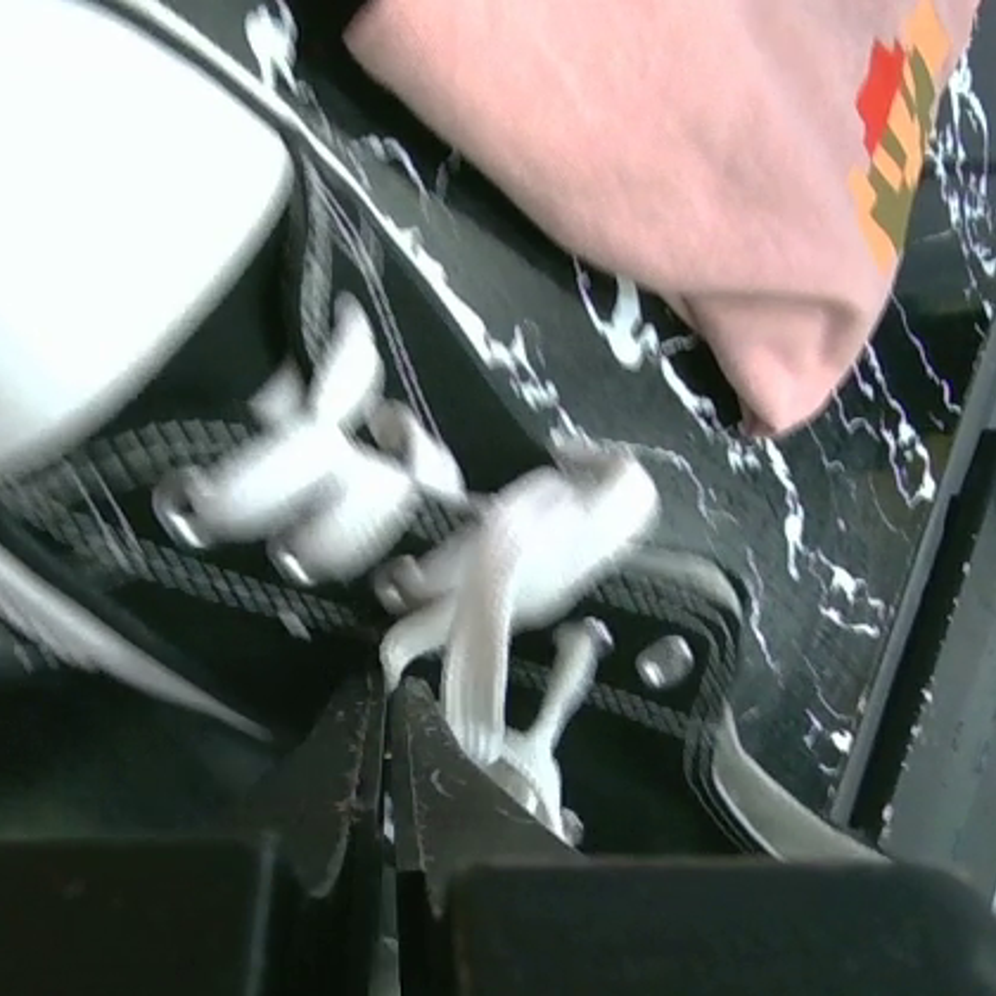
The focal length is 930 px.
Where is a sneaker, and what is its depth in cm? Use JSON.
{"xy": [122, 349], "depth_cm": 11.5}
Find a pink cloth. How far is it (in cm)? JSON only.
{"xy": [722, 152], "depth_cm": 21.3}
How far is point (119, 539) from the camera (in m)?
0.121
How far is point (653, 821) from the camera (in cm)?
18.0
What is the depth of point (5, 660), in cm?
15.0
